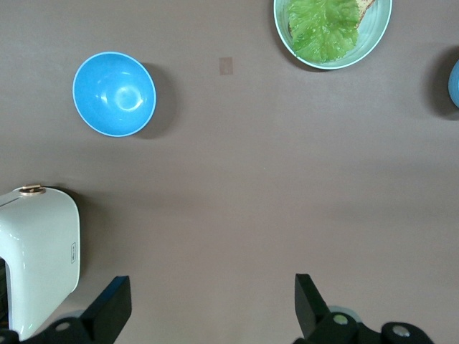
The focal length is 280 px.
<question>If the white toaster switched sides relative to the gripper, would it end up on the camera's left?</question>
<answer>No</answer>
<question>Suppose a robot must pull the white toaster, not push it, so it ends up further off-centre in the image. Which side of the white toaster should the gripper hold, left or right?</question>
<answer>Left</answer>
